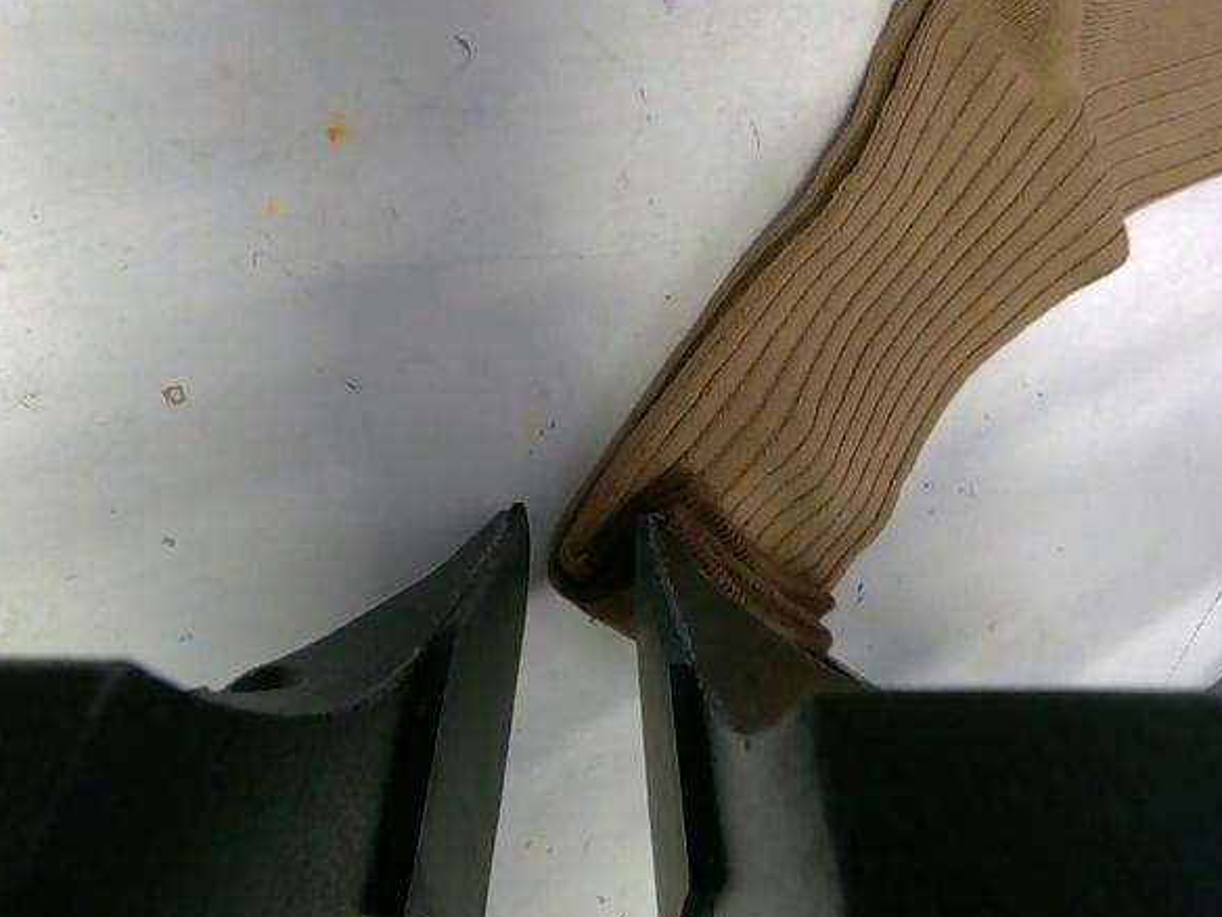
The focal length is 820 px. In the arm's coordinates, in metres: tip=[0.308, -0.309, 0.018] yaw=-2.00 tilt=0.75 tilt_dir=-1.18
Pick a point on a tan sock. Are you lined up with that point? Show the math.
Tan sock: at (1070, 72)
Spot straight below the gripper: (556, 513)
Gap right in the picture ≈ 0.114 m
Gap up in the picture ≈ 0.082 m
Picture right, in the arm's axes = (cos(yaw), sin(yaw)) = (cos(-2.00), sin(-2.00)) = (-0.416, -0.909)
Picture up, in the arm's axes = (-sin(yaw), cos(yaw)) = (0.909, -0.416)
Move = gap right × picture right + gap up × picture up = 0.114 × (-0.416, -0.909) + 0.082 × (0.909, -0.416) = (0.027, -0.138) m
New position = tip + move = (0.308, -0.309) + (0.027, -0.138) = (0.335, -0.447) m
Distance to move = √(0.027² + (-0.138)²) = 0.141 m
Lined up (within 0.02 m)? 0.141 ≥ 0.02, so no
